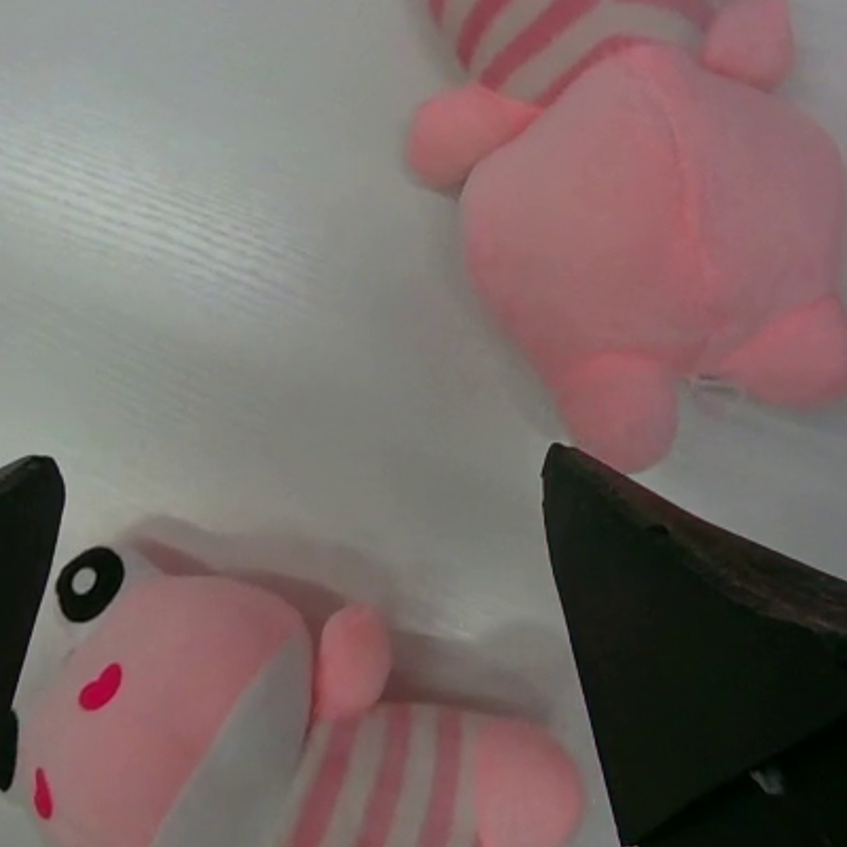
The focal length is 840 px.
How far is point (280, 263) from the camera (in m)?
0.321
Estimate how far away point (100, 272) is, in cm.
33.5
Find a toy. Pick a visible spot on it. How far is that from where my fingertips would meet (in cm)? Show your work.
Where the fingertips would meet: at (299, 470), depth ~ 14.9 cm
Toy: at (655, 206), depth ~ 22.1 cm
Ahead = object depth - fingertip depth = 22.1 - 14.9 = 7.2 cm
Right of the fingertips ~ 9.2 cm
Down from the fingertips ~ -6.0 cm
Total distance = sqrt(ahead**2 + right**2 + down**2) = sqrt(7.2**2 + 9.2**2 + (-6.0)**2) = 13.1 cm
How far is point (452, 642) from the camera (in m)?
0.314
